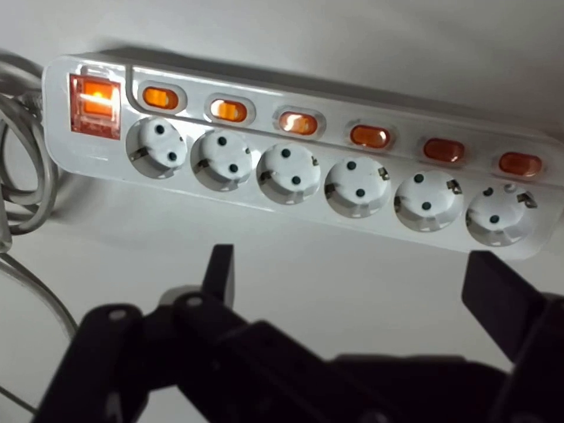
When the point at (98, 237) and the point at (446, 121) are compared by distance to the camera, the closer is the point at (446, 121).
Comparing how far the point at (75, 285) and the point at (301, 183) are from the camera, the farther is the point at (75, 285).
From the lens, the point at (255, 219) is about 32.3 cm away.
